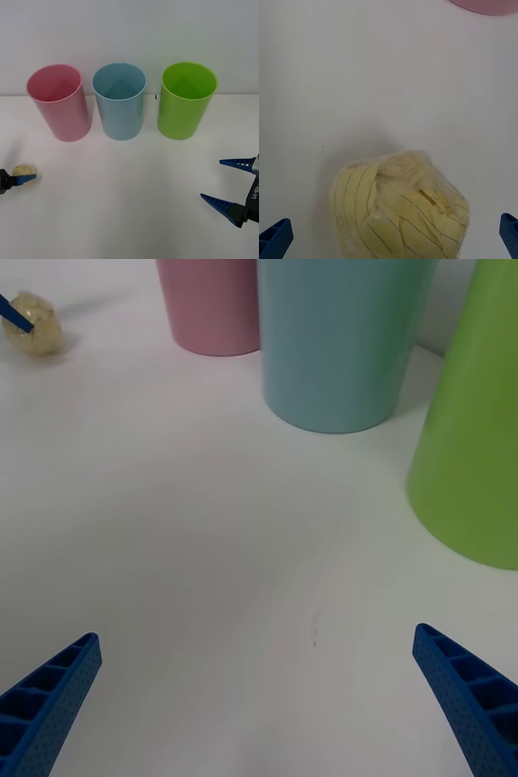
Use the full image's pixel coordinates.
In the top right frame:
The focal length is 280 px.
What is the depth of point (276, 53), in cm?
16.3
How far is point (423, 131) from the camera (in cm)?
18.2
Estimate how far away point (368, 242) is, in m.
0.111
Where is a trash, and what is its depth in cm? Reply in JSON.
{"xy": [400, 228], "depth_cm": 10.9}
